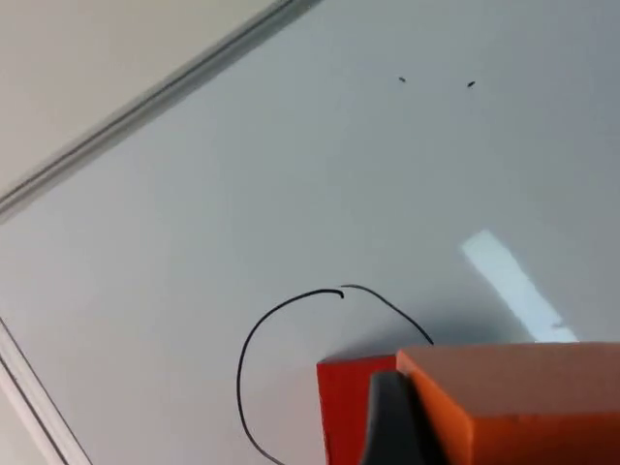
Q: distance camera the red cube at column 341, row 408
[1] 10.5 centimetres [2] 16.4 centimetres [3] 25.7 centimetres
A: 3
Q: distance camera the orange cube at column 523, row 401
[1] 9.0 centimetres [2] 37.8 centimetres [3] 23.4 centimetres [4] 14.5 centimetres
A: 1
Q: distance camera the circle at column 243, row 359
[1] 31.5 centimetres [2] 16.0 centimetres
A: 1
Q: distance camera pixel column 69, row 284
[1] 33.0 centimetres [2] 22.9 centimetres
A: 1
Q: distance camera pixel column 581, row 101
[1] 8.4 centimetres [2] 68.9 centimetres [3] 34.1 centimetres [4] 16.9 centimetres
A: 3
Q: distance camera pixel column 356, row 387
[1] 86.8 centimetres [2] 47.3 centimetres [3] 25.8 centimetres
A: 3
